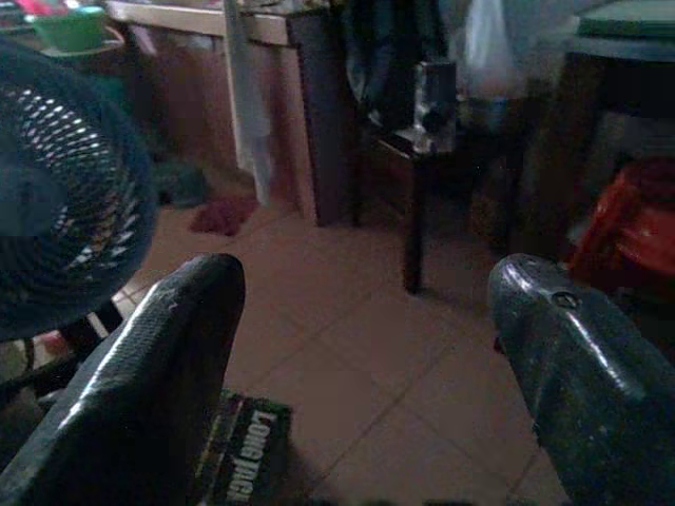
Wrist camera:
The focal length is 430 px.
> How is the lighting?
Dim
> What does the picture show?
A dim room with a tiled floor, seen between two dark gripper fingers, with a fan on the left, a dark wooden chair, a red plastic seat and a dark box on the floor.
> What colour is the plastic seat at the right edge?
Red
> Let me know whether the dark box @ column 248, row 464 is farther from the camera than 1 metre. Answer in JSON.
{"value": false}
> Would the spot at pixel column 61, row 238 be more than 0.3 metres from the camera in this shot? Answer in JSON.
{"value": true}
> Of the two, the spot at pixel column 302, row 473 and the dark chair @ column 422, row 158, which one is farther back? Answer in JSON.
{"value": "dark chair @ column 422, row 158"}
